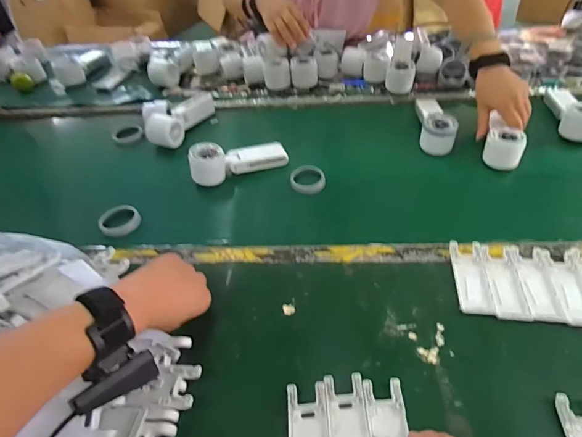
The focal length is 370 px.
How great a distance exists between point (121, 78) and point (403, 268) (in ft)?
2.862

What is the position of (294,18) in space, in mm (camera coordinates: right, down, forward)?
(10, -448, 838)

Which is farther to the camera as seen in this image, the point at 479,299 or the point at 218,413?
the point at 479,299

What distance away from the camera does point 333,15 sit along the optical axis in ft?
3.137

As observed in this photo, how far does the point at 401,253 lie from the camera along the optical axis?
514mm

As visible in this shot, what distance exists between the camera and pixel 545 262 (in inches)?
18.51

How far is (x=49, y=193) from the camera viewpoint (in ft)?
3.538

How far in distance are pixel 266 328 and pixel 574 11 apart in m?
1.512

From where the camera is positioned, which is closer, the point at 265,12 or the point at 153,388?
the point at 153,388

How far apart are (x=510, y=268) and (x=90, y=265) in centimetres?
55.2

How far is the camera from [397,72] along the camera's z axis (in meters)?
0.782

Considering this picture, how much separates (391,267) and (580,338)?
0.226m

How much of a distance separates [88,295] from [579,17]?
1.643 meters

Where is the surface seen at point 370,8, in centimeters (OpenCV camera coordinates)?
(19.8, -52.1, 91.6)

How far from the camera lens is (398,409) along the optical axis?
36.9 cm

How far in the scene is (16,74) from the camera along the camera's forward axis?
971 millimetres

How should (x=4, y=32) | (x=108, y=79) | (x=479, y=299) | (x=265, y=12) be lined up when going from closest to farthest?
(x=479, y=299) → (x=265, y=12) → (x=108, y=79) → (x=4, y=32)

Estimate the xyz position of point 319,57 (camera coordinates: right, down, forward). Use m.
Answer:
(0.069, -0.380, 0.882)

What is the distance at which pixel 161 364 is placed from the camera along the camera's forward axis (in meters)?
0.412

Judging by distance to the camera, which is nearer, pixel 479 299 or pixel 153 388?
pixel 153 388

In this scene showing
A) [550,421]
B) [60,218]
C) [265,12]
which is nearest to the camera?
[550,421]

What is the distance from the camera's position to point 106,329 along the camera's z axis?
325 millimetres

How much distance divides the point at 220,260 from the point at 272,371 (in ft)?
0.605
